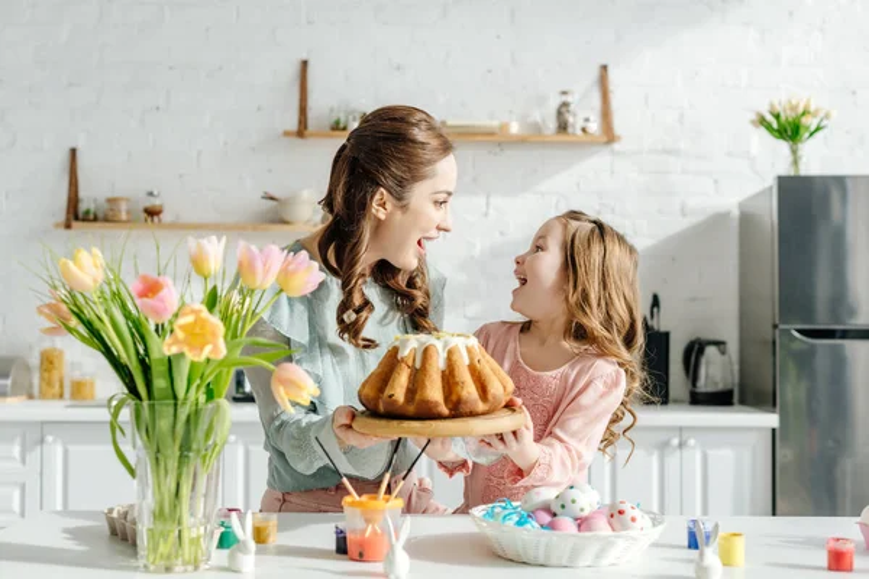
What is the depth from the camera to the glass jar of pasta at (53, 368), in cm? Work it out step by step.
Edge pixels: (52, 342), (51, 399)
Physical size parallel to the image plane: about 22.4 cm
Apparent size = sqrt((52 - 51)^2 + (399 - 342)^2) = 57 px
Focal length: about 1120 px
Distance = focal length * physical size / apparent size = 1120 * 22.4 / 57 = 440.1 cm
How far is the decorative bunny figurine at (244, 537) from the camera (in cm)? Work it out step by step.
Edge pixels: (246, 512), (243, 573)
Physical size parallel to the image plane: about 9.0 cm
Apparent size = sqrt((246 - 243)^2 + (573 - 512)^2) = 61 px
Distance = focal length * physical size / apparent size = 1120 * 9.0 / 61 = 165.2 cm
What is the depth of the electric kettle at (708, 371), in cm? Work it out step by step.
Edge pixels: (708, 338), (708, 405)
Physical size parallel to the image plane: about 26.1 cm
Apparent size = 405 - 338 = 67 px
Distance = focal length * physical size / apparent size = 1120 * 26.1 / 67 = 436.3 cm
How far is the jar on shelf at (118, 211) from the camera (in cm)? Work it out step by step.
Edge pixels: (117, 196), (117, 222)
Physical size parallel to the image plane: about 10.3 cm
Apparent size = 222 - 196 = 26 px
Distance = focal length * physical size / apparent size = 1120 * 10.3 / 26 = 443.7 cm
